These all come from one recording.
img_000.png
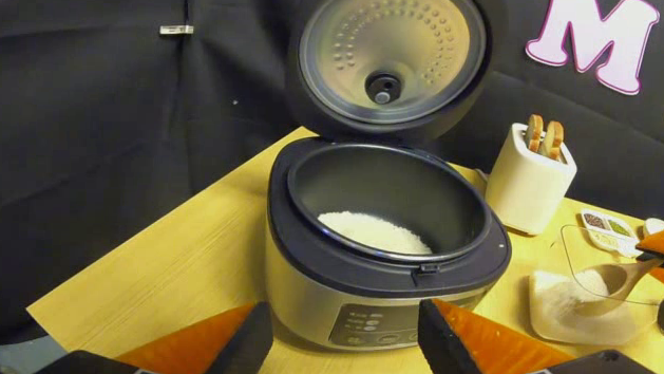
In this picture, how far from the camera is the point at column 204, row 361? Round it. 10 centimeters
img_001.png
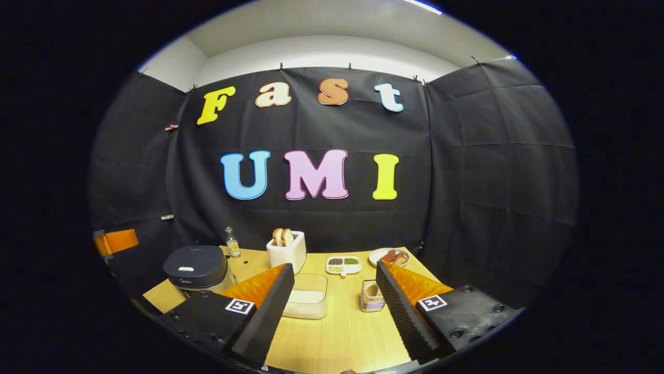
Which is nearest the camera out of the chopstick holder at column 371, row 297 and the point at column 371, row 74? the chopstick holder at column 371, row 297
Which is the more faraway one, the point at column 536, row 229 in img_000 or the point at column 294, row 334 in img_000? the point at column 536, row 229 in img_000
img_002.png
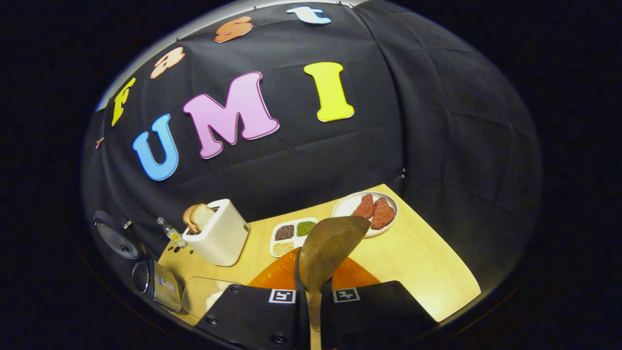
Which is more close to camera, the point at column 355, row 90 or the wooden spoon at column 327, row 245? the wooden spoon at column 327, row 245
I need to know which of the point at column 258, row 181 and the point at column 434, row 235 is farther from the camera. the point at column 258, row 181
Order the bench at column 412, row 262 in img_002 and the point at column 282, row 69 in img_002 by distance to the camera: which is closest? the bench at column 412, row 262 in img_002
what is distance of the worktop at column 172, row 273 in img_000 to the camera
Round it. 37 centimeters
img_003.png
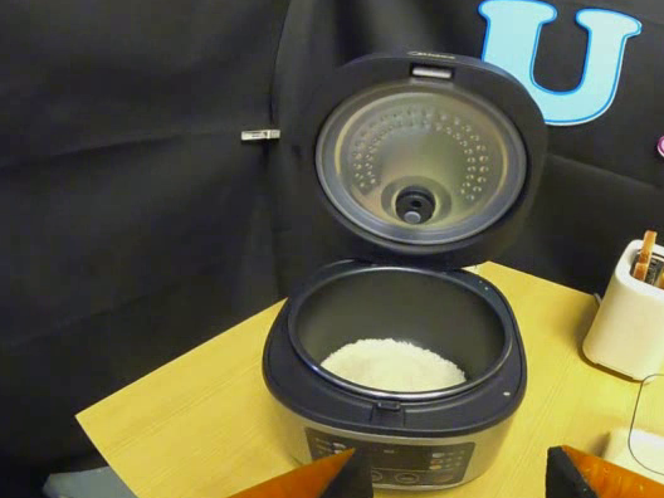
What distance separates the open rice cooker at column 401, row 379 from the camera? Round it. 41 centimeters
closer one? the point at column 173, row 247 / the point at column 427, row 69 the point at column 427, row 69
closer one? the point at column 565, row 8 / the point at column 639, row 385 the point at column 639, row 385
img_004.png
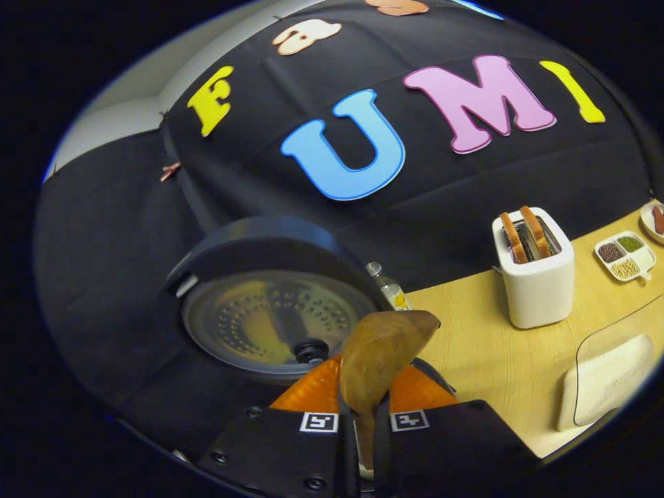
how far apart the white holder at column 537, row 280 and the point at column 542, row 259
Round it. 4 centimeters
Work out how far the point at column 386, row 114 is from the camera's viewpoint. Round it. 44 centimeters
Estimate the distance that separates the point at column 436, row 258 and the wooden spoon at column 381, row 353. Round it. 55 centimeters
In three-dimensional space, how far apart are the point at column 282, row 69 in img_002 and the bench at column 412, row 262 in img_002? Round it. 81 centimeters
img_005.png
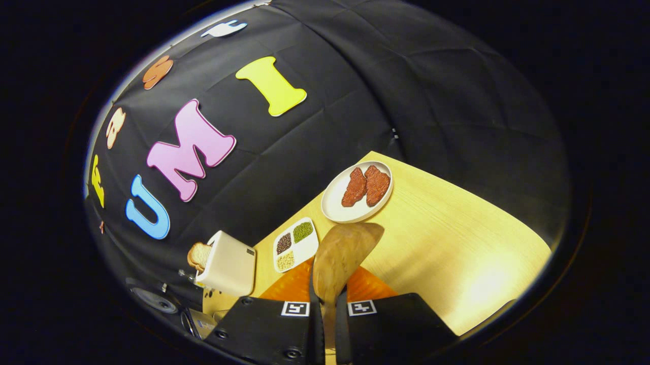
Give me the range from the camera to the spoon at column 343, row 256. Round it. 9 centimeters
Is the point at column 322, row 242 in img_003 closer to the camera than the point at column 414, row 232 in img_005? no
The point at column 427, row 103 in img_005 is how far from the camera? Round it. 45 centimeters
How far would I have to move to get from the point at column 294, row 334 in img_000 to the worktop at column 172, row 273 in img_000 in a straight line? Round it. 17 centimeters
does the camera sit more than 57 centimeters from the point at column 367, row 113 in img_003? no
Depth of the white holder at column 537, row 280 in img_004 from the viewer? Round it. 21 centimeters
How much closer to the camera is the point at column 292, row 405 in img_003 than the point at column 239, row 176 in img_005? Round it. 25 centimeters
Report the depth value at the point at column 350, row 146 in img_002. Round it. 65 centimeters
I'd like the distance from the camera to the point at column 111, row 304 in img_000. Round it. 30 centimeters
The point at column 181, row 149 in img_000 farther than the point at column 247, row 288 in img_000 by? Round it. 57 centimeters
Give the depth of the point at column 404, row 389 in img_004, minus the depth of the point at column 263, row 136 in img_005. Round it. -44 centimeters
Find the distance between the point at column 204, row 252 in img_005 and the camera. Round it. 33 centimeters
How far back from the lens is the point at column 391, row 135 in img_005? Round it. 72 centimeters
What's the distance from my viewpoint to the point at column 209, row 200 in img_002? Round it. 59 centimeters
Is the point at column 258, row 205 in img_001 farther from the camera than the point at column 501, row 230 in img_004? yes
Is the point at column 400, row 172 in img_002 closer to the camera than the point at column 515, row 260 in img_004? no
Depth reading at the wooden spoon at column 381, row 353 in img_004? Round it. 9 centimeters
